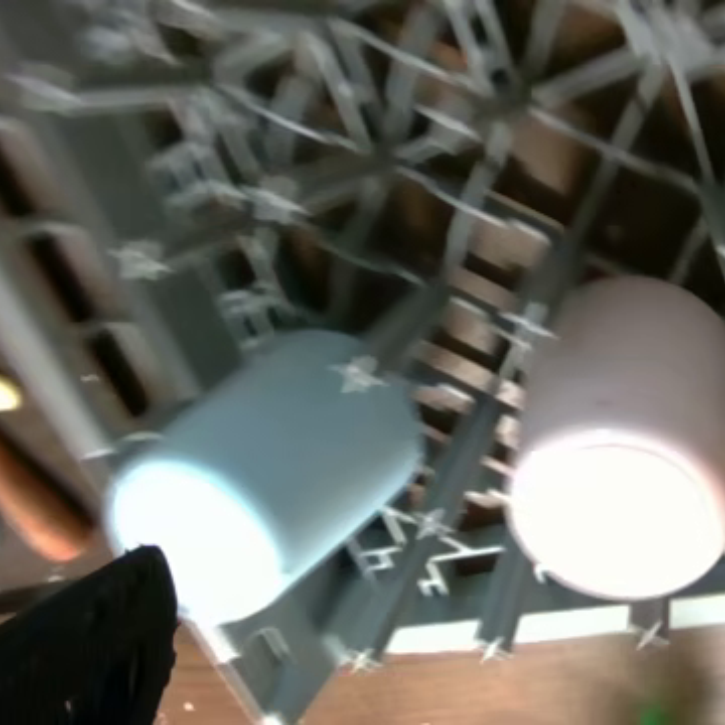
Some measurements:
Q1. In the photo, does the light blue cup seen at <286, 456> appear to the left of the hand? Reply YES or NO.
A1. YES

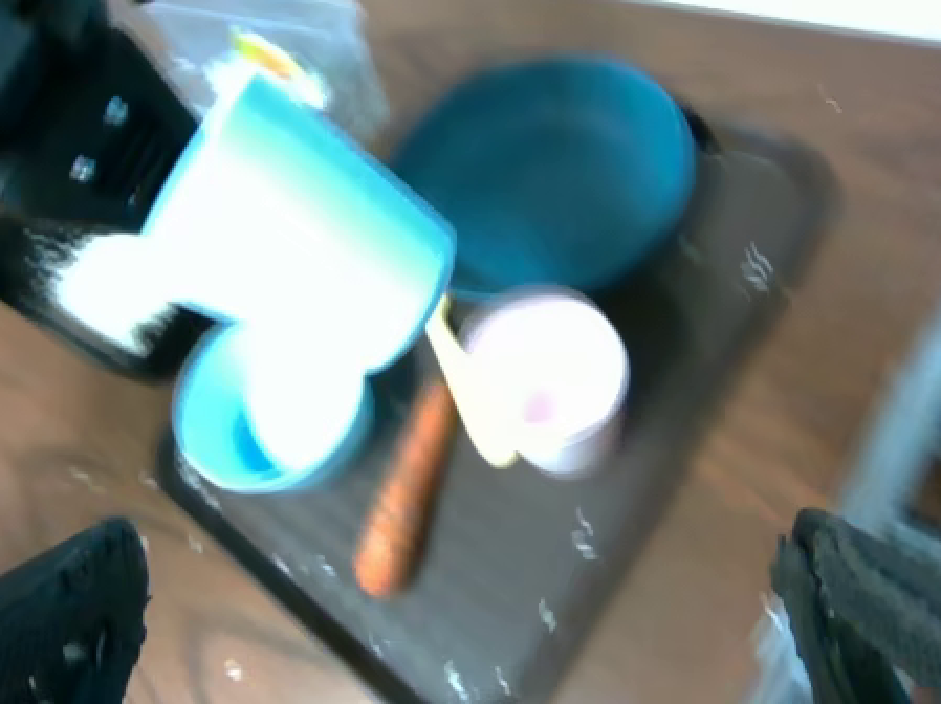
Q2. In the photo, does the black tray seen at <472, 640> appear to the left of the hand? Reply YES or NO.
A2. NO

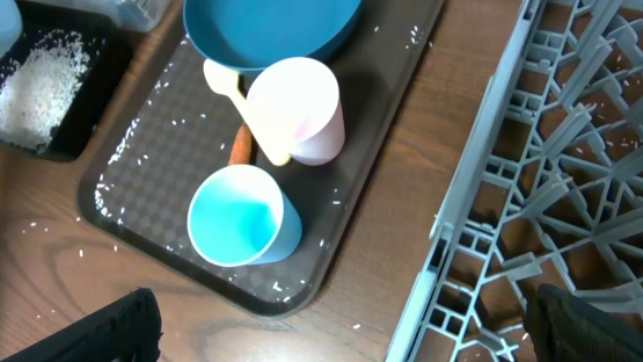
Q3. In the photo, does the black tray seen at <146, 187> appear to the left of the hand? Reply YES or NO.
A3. YES

